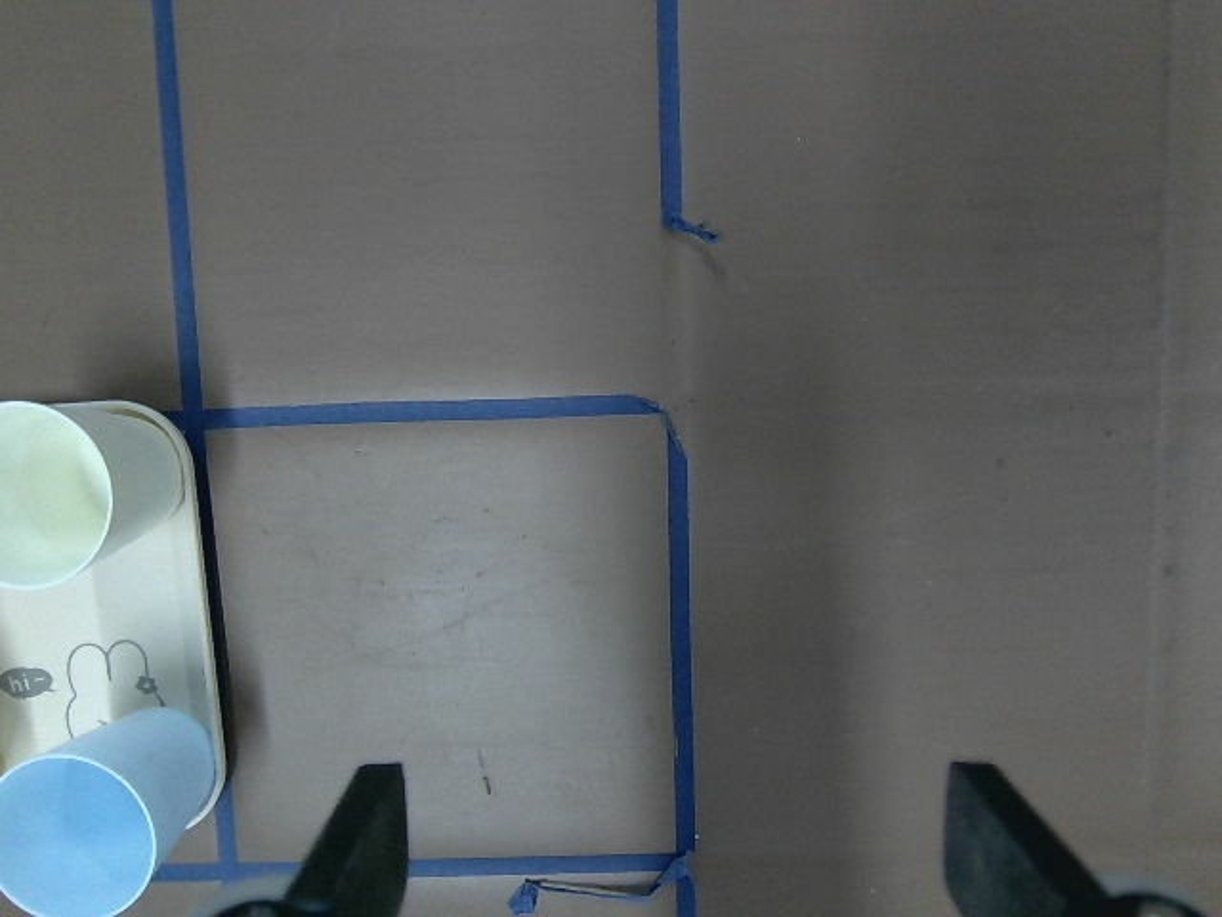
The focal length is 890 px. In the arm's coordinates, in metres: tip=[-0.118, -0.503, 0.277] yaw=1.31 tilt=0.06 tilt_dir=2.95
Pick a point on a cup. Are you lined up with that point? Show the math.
Cup: at (107, 478)
Where the gripper would land: (648, 544)
Offset right in the picture ≈ -0.229 m
Offset up in the picture ≈ 0.043 m
Picture right, in the arm's axes = (cos(yaw), sin(yaw)) = (cos(1.31), sin(1.31)) = (0.258, 0.966)
Picture up, in the arm's axes = (-sin(yaw), cos(yaw)) = (-0.966, 0.258)
Move = offset right * picture right + offset up * picture up = -0.229 * (0.258, 0.966) + 0.043 * (-0.966, 0.258) = (-0.101, -0.210) m
Goal = tip + move = (-0.118, -0.503) + (-0.101, -0.210) = (-0.219, -0.713) m
Distance to move = sqrt((-0.101)^2 + (-0.210)^2) = 0.233 m
Lined up (within 0.02 m)? 0.233 >= 0.02, so no
